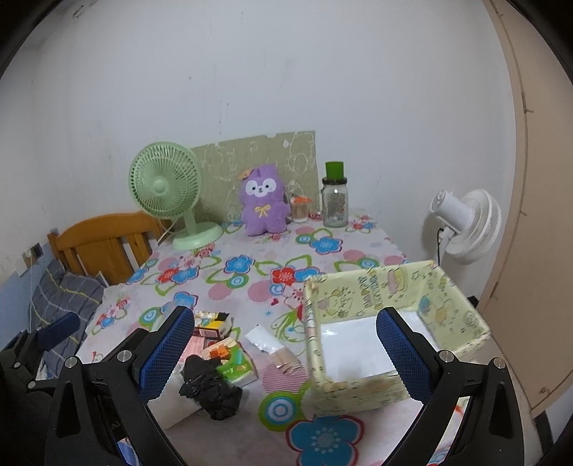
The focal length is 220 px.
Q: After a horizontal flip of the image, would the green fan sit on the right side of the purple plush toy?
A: yes
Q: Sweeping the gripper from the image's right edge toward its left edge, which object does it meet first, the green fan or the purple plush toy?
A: the purple plush toy
